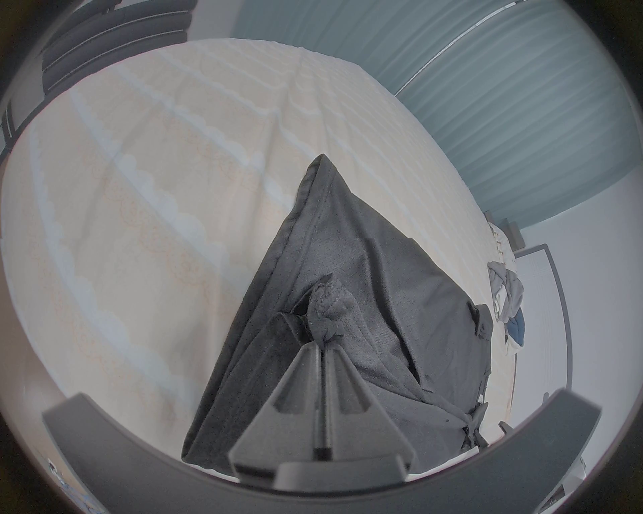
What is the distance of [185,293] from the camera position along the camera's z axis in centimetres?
8.6

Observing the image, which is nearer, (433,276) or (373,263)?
(373,263)

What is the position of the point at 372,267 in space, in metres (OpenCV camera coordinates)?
(0.047, 0.009, 0.153)

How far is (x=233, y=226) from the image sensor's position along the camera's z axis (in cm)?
11.3

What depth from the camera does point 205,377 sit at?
3.04 inches

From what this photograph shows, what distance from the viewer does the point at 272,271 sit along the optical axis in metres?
0.12

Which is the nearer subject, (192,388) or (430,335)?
(192,388)

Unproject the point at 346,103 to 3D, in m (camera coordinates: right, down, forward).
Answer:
(0.056, -0.321, 0.288)

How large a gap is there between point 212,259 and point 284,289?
0.169ft

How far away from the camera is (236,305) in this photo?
0.10 m

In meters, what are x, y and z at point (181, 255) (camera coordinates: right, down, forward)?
(-0.086, -0.001, 0.091)

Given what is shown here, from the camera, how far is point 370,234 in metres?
0.16

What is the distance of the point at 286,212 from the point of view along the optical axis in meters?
0.14

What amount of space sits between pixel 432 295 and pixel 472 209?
83.8cm

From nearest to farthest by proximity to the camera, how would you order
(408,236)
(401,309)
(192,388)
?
(192,388), (401,309), (408,236)

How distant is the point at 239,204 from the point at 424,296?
0.738 feet

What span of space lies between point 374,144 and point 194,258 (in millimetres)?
323

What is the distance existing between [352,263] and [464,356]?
0.29 m

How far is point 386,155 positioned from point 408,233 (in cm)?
16.3

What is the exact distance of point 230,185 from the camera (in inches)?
4.73

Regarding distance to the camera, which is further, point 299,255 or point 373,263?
point 373,263

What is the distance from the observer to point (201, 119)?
0.399 ft

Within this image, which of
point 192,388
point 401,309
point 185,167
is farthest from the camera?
point 401,309
